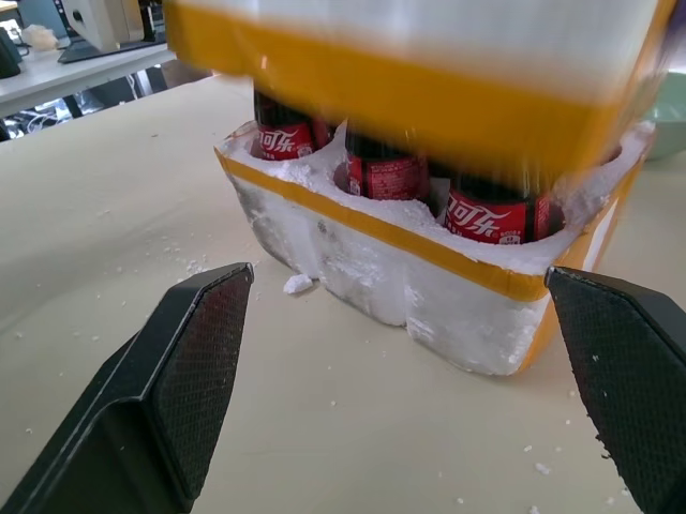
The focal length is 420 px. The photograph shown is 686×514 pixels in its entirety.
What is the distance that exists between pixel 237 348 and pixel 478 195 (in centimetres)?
14.2

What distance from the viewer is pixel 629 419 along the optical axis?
0.232 ft

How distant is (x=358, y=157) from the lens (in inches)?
9.48

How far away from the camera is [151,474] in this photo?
0.202ft

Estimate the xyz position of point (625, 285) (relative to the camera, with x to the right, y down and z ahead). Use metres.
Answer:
(0.056, 0.006, 0.081)

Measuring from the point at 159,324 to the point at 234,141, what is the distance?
0.262 metres

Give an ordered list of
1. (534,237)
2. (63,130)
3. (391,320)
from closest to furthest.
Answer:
(534,237)
(391,320)
(63,130)

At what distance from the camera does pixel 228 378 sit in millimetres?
86

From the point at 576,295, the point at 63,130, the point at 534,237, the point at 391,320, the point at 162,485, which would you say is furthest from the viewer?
the point at 63,130

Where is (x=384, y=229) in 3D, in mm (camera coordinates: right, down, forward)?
(24, -14, 223)

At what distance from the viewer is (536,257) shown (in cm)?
18.2

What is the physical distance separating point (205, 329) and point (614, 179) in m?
0.228

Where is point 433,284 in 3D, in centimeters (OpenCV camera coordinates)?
(5.0, 1.5, 22.0)

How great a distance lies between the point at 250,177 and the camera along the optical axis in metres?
0.288

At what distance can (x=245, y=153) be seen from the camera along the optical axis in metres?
0.299

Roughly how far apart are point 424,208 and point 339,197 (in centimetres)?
4.8

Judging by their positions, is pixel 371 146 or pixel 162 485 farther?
pixel 371 146

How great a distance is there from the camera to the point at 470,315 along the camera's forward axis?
21.4 centimetres

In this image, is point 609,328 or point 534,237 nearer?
point 609,328

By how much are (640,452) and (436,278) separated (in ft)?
0.488

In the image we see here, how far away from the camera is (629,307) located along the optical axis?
7.2 centimetres

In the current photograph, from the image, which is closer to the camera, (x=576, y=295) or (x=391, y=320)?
(x=576, y=295)
